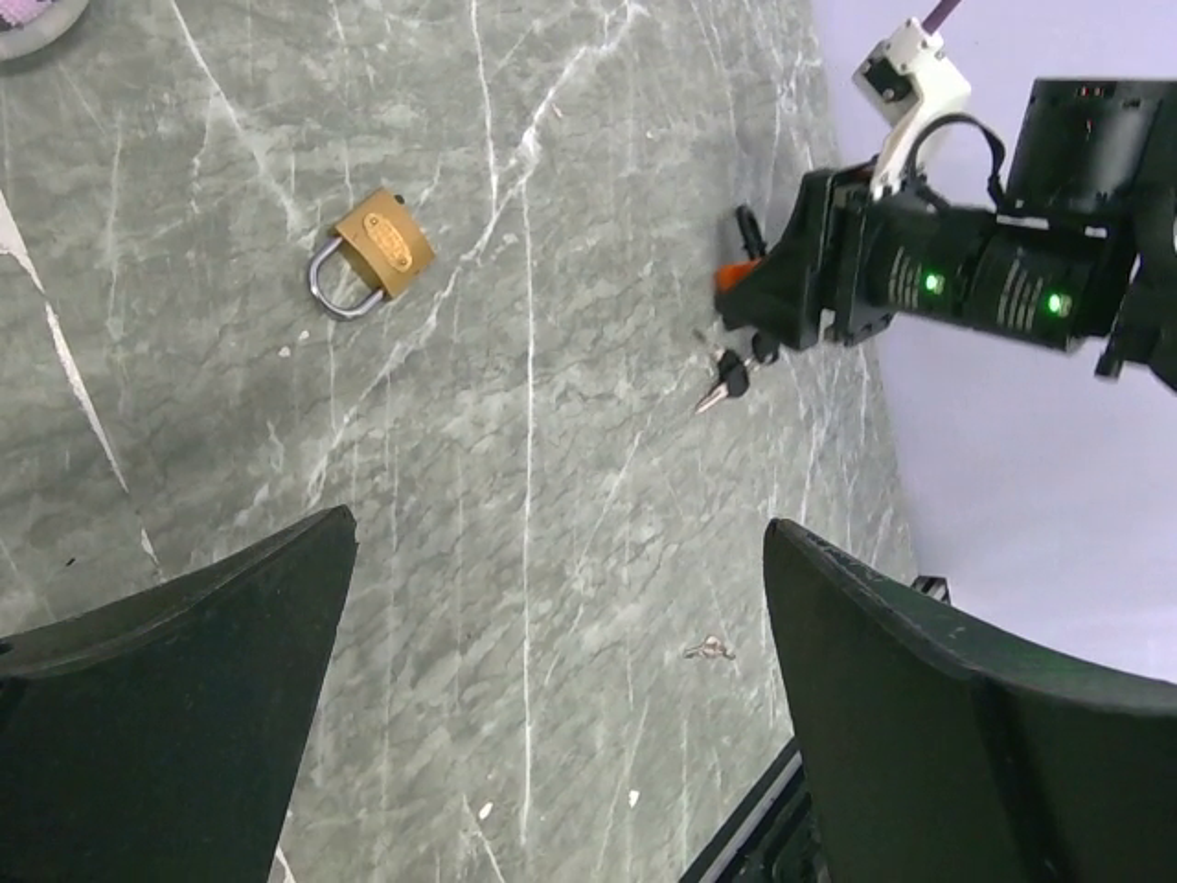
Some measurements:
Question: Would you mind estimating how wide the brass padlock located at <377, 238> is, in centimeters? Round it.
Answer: 4

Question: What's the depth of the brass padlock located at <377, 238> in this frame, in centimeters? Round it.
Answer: 30

